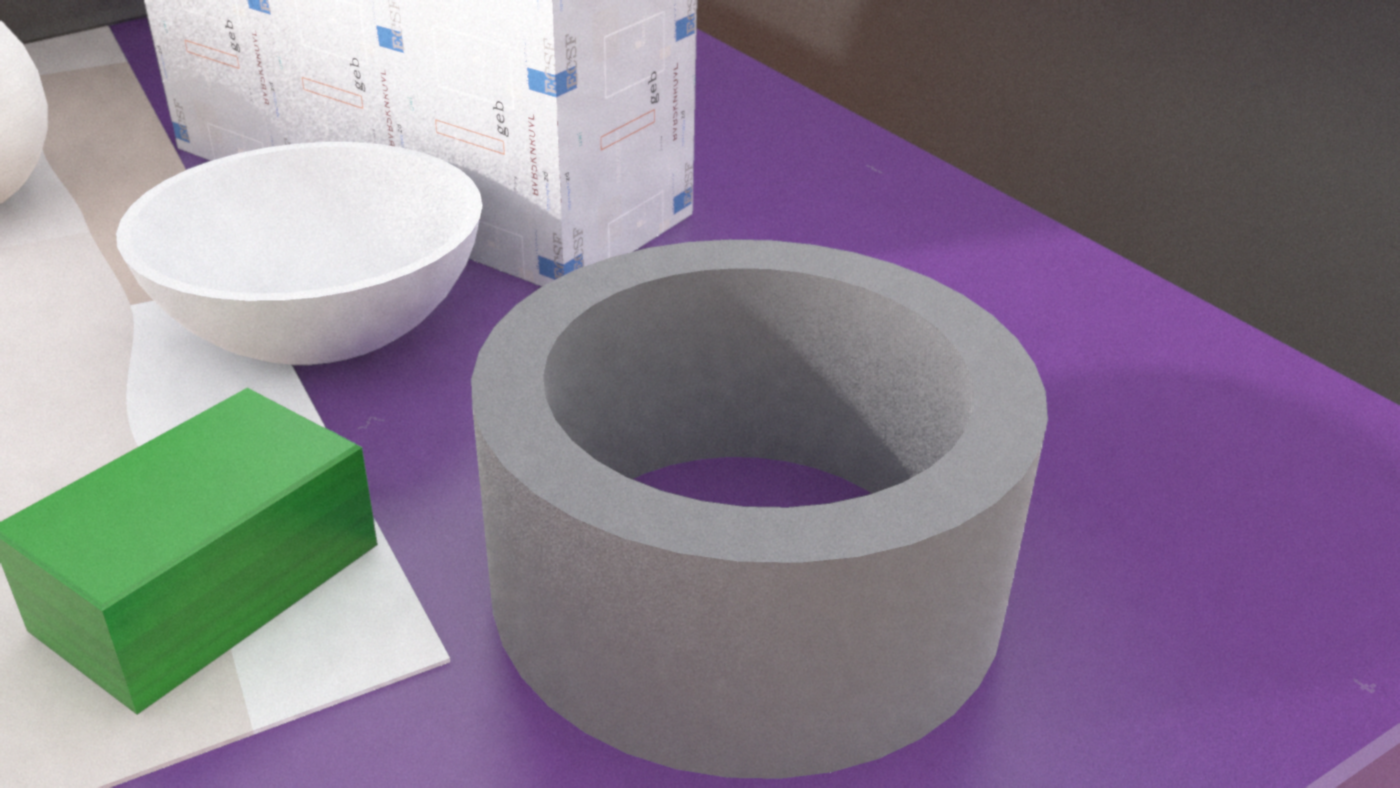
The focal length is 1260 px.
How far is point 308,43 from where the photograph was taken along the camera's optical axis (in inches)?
13.83

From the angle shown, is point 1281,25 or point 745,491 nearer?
point 745,491

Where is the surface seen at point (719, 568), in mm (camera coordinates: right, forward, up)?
(3, 185, -26)

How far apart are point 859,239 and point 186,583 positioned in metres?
0.220

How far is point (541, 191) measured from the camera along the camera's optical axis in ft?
1.070

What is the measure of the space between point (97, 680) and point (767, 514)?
0.403 ft

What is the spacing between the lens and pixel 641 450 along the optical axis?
0.273 metres

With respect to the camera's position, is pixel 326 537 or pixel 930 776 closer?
pixel 930 776

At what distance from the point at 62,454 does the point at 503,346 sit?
0.382ft

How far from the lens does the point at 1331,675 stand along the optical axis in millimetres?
232

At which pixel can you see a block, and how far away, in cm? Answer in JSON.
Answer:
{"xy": [187, 544], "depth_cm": 21.5}

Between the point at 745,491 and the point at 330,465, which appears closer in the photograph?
the point at 330,465

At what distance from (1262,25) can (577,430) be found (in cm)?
37.9

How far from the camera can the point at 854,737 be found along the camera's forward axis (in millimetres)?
208

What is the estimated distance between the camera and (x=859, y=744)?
0.210 meters

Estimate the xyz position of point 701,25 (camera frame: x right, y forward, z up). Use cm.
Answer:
(0.1, 84.4, 24.6)

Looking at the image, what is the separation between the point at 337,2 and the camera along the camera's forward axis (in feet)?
1.105

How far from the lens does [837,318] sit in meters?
0.257
